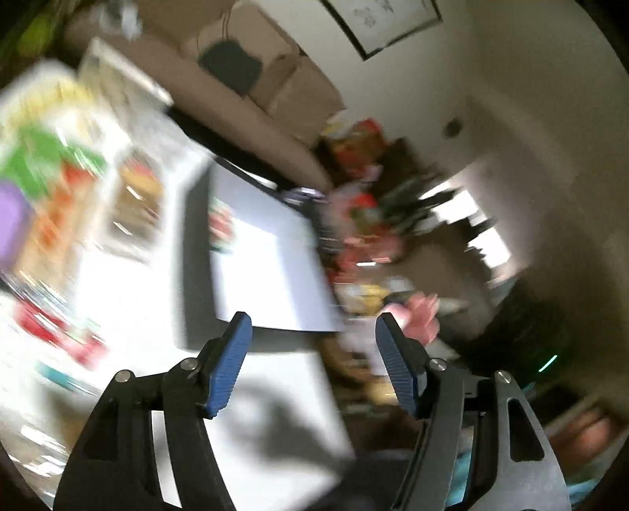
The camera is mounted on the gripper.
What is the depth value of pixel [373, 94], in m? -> Roughly 1.87 metres.
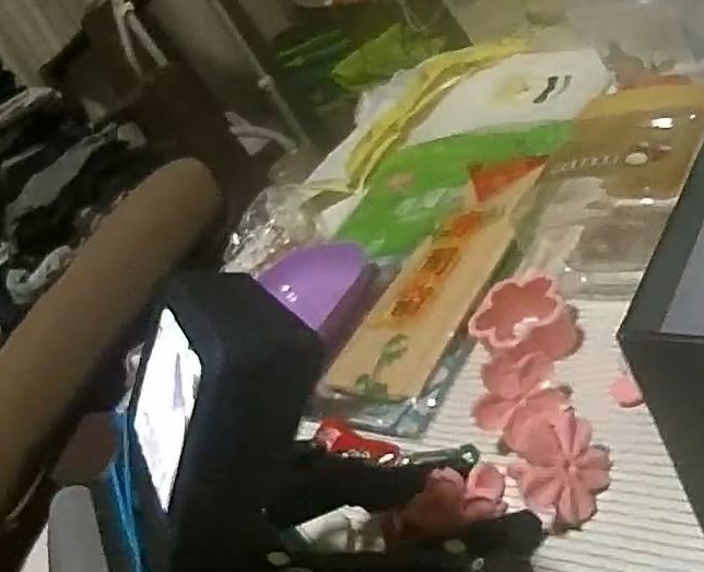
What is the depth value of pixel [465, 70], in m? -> Roughly 0.59 metres.
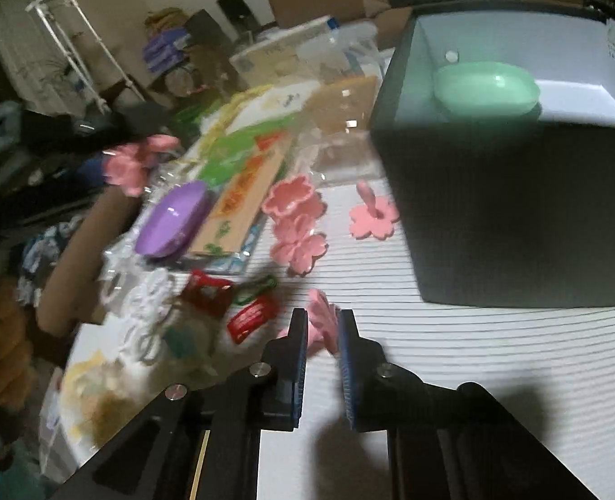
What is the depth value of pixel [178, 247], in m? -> Roughly 0.30 metres.
